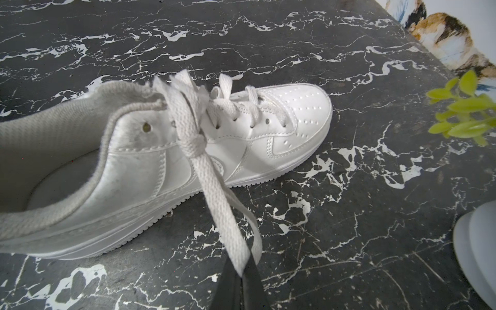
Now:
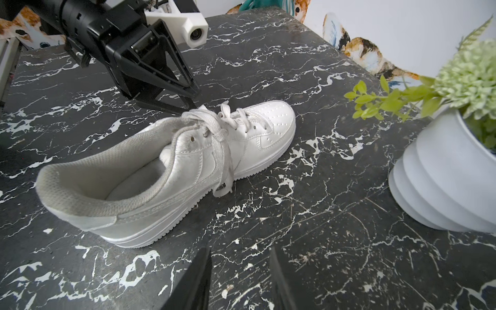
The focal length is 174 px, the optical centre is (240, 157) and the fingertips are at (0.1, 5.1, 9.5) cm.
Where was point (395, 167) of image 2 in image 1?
[473, 216]
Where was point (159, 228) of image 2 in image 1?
[106, 242]
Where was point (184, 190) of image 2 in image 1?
[133, 206]
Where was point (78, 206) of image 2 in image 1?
out of view
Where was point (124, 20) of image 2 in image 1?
out of view
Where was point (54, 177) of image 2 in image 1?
out of view
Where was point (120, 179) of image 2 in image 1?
[52, 168]
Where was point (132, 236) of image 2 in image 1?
[59, 252]
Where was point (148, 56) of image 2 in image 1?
out of view
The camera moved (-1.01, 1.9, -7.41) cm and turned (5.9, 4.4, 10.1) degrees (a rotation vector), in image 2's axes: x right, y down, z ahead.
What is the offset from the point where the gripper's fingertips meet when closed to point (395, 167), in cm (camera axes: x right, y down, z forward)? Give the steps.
Same point in image 1: (473, 216)
Lens distortion: small
Without the rotation = (473, 216) rotated by (-5.9, -4.4, -10.1) degrees = (452, 191)
Parallax in x = 452 - 395 = 57 px
Pixels from centre = 452 - 240 = 212 px
Depth = (focal length × move right - pixels from centre × move ahead) / parallax = (174 × (-1.01) - 212 × (-7.41)) / 57 = (-175.74 - (-1570.92)) / 57 = 1395.18 / 57 = 24.5 cm
Right of the camera = (x - centre x) × depth / focal length = (395 - 240) × 24.5 / 174 = 21.8 cm
Down from the camera = (y - centre y) × depth / focal length = (167 - 157) × 24.5 / 174 = 1.4 cm
From the fingertips = (right, down, depth) - fingertips = (21.8, 1.4, 24.5) - (0.1, 5.1, 9.5) = (21.7, -3.7, 15.0) cm
If I closed now, would that point be between the fingertips? no
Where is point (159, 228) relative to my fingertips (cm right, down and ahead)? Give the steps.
Same point in image 1: (106, 242)
Lens distortion: small
Without the rotation = (106, 242) rotated by (-5.9, -4.4, -10.1) degrees = (94, 299)
Parallax in y = 299 - 228 = 71 px
Pixels from centre = 299 - 157 = 142 px
Depth = (focal length × move down - pixels from centre × move ahead) / parallax = (174 × 1.9 - 142 × (-7.41)) / 71 = (330.6 - (-1052.22)) / 71 = 1382.82 / 71 = 19.5 cm
Right of the camera ≈ -9.1 cm
Down from the camera ≈ 7.5 cm
From the fingertips = (right, down, depth) - fingertips = (-9.1, 7.5, 19.5) - (0.1, 5.1, 9.5) = (-9.2, 2.4, 10.0) cm
If I closed now, would that point be between the fingertips? no
